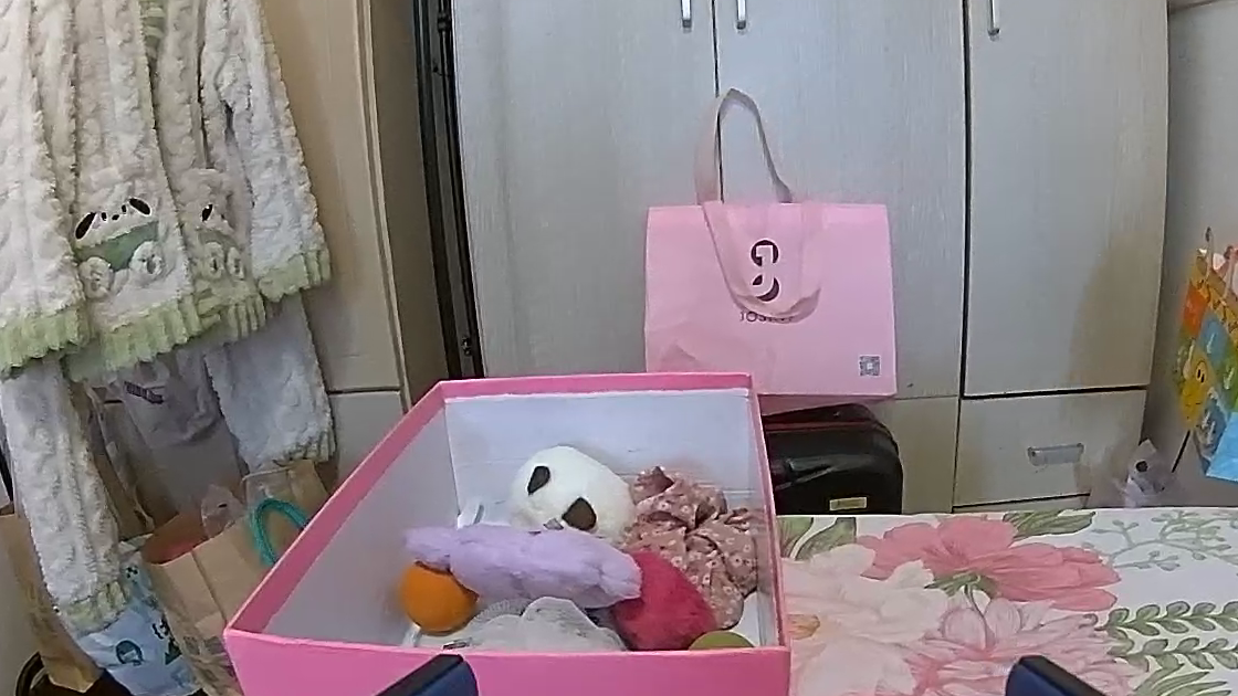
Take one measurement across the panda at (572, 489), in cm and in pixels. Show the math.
True size ~ 7.3 cm
Edge pixels: (512, 478), (634, 501)
Size in the image = sqrt((634 - 512)**2 + (501 - 478)**2) = 124 px
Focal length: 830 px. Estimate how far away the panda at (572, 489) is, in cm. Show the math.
Distance = focal length * true size / size in the image = 830 * 7.3 / 124 = 48.9 cm
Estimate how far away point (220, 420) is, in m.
1.23
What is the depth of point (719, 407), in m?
0.51
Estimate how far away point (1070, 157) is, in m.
1.08
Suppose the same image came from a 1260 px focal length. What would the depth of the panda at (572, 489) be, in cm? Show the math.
Distance = focal length * true size / size in the image = 1260 * 7.3 / 124 = 74.2 cm
